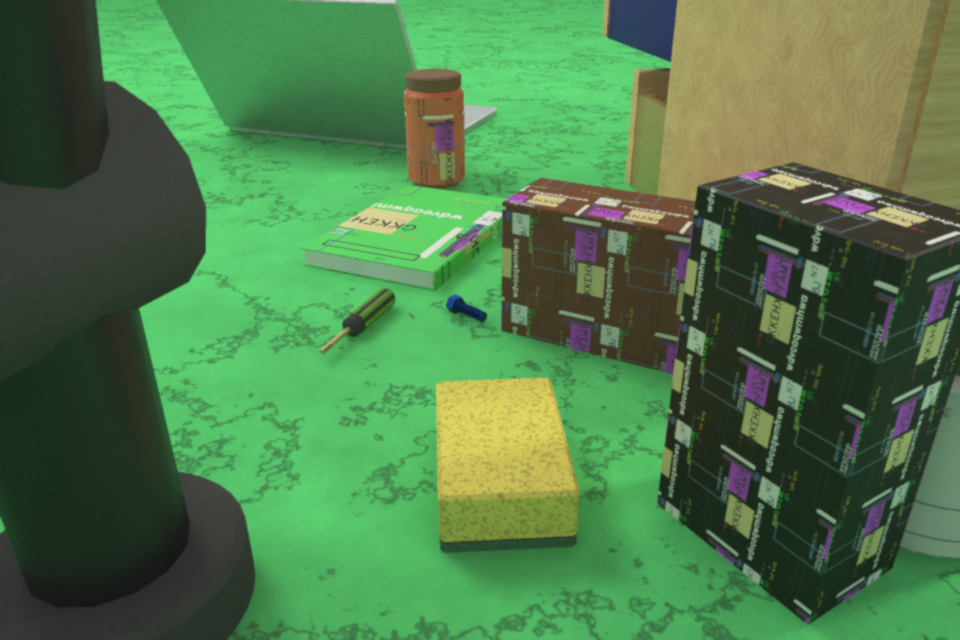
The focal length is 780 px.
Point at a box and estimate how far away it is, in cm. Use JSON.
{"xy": [810, 376], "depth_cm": 30.0}
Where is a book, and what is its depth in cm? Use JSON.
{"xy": [410, 237], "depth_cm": 69.2}
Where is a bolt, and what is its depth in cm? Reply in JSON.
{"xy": [464, 308], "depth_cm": 58.7}
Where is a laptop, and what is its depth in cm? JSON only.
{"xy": [304, 67], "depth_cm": 94.9}
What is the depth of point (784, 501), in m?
0.328
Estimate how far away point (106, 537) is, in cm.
29.3
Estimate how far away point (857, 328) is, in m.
0.277
